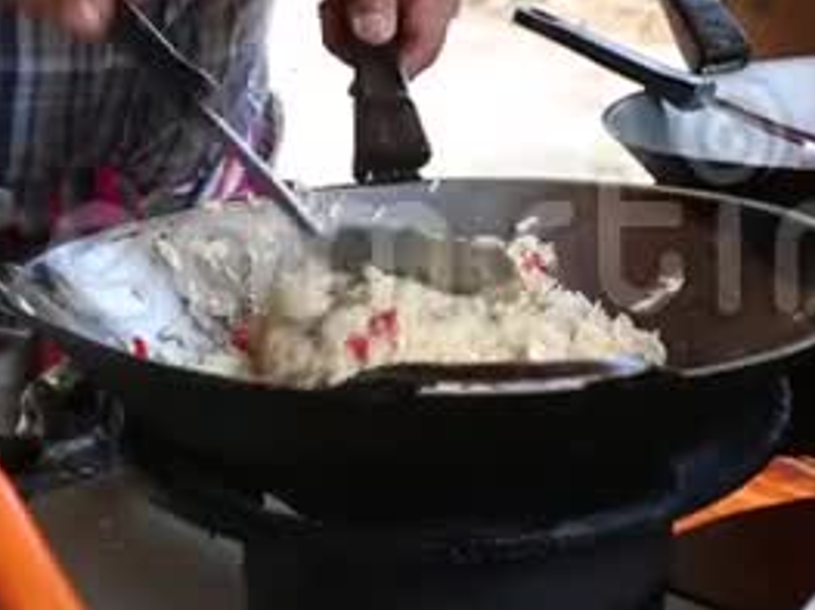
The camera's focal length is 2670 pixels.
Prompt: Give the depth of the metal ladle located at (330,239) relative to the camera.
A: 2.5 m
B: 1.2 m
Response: B

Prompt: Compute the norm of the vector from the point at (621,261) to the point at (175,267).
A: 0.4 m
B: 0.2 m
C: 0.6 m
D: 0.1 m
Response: B

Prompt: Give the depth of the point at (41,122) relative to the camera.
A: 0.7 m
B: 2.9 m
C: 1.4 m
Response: C

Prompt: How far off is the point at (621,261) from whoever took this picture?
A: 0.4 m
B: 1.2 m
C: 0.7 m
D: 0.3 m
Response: B

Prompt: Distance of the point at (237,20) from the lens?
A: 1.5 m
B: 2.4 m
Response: A

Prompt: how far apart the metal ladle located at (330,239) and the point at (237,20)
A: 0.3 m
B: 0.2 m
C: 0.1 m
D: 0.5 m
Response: A

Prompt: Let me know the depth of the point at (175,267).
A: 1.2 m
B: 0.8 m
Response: A

